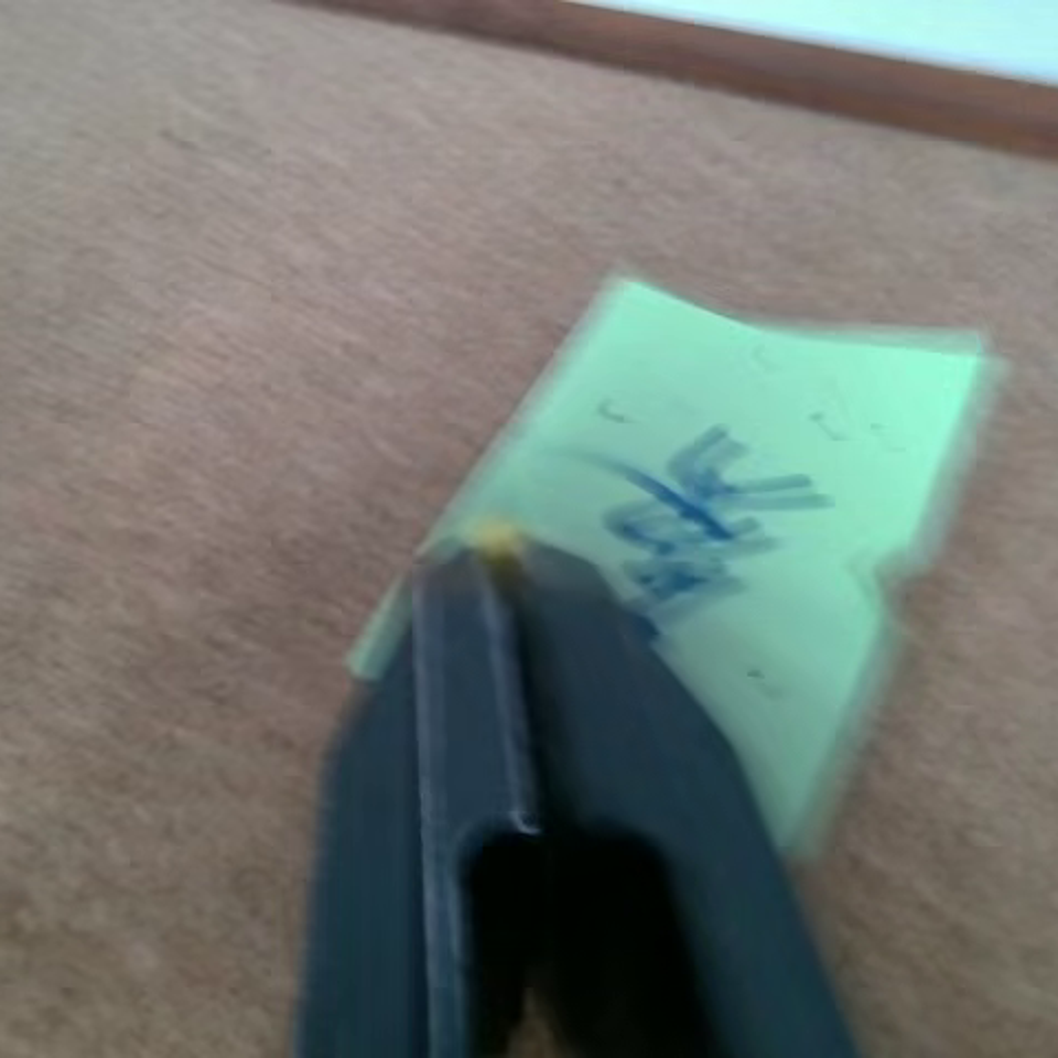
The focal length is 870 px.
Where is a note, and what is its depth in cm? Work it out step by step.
Pixel: (752, 474)
Edge pixels: (556, 359), (886, 595)
Apparent span = √((886 - 556)² + (595 - 359)²) = 406 px
True span ≈ 5.4 cm
Depth = focal length · true span / apparent span = 870 · 5.4 / 406 = 11.6 cm
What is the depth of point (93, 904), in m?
0.091
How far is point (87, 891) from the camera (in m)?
0.092
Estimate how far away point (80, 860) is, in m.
0.094
